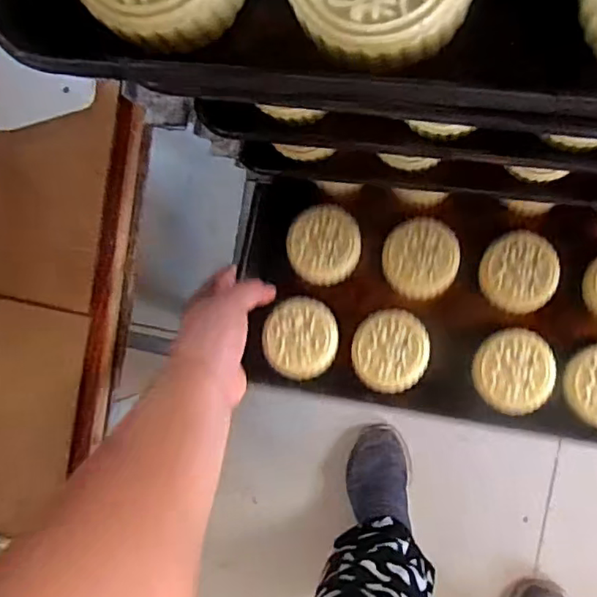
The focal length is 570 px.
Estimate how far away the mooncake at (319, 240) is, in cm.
54.8
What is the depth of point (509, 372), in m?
0.504
